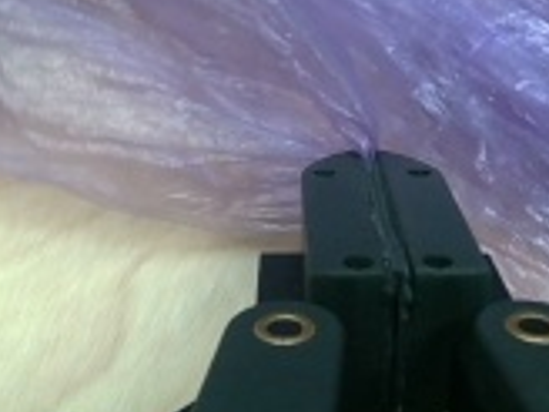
Which of the point at (513,185) and the point at (55,1) is at the greater distance from the camera?
The point at (55,1)

how far apart the point at (55,1) and the point at (222,75)
Report lengths in cm.
3.1 centimetres

How much is the distance from the point at (513,185) to the point at (443,45) in cm?
2.4 centimetres

Tell me how far into the scene the point at (11,353) sits, measured from the camera. Report lengths in cm.
11.0 centimetres

Depth to the point at (517,92), please. Report lengths in cm.
10.1 centimetres

Along the viewing direction, how far away is the point at (159,105) in cm?
10.5 centimetres

What's the range from the camera to the point at (443,45) in cm?
10.6 centimetres

